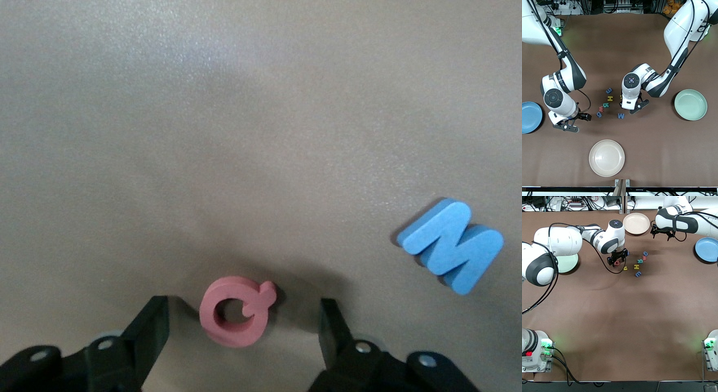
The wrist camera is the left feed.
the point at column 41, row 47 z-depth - 134 millimetres
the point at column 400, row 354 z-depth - 153 millimetres
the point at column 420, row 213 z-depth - 141 millimetres
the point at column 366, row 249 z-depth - 144 millimetres
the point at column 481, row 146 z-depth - 135 millimetres
